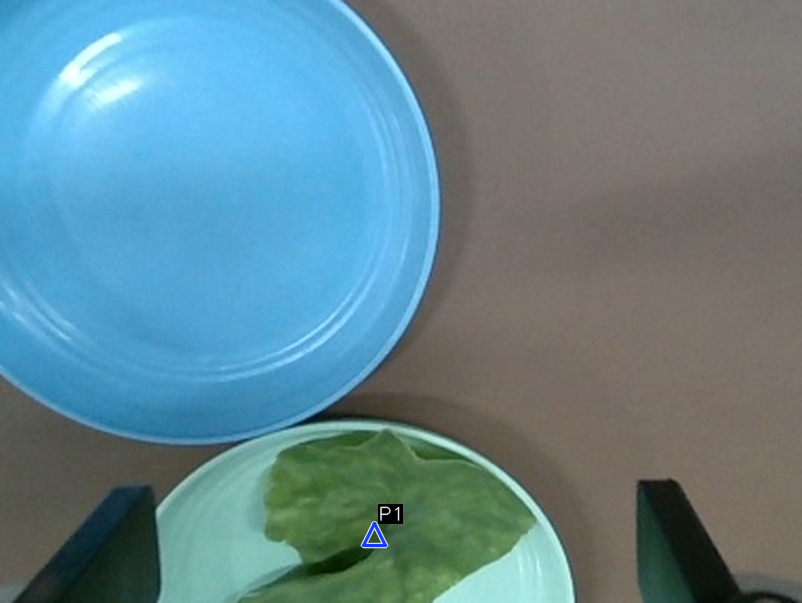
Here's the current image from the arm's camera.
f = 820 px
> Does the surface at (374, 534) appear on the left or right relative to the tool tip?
Left.
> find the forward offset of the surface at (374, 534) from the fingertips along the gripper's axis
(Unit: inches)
7.4 inches.
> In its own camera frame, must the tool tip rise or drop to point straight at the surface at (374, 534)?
Down.
